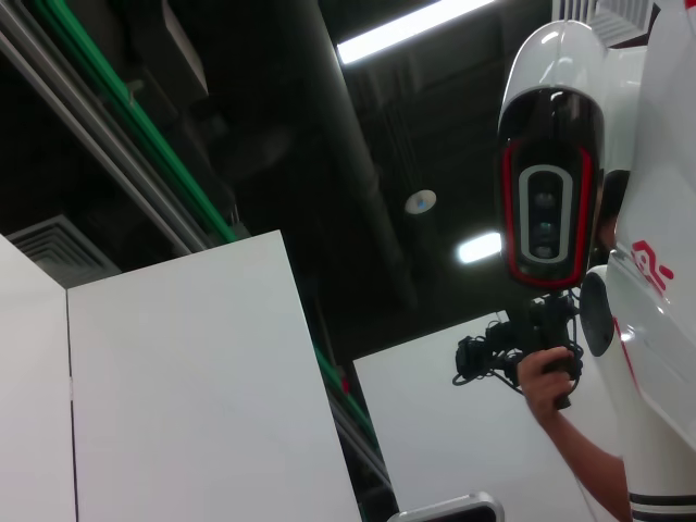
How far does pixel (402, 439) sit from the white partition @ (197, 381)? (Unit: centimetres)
59.8 centimetres
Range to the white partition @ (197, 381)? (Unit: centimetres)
103.5 centimetres
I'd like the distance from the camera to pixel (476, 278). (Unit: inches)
168.4 inches
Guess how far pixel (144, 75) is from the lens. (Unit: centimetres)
242.1 centimetres
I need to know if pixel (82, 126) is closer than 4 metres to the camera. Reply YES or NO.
YES
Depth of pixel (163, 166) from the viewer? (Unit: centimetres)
252.7 centimetres
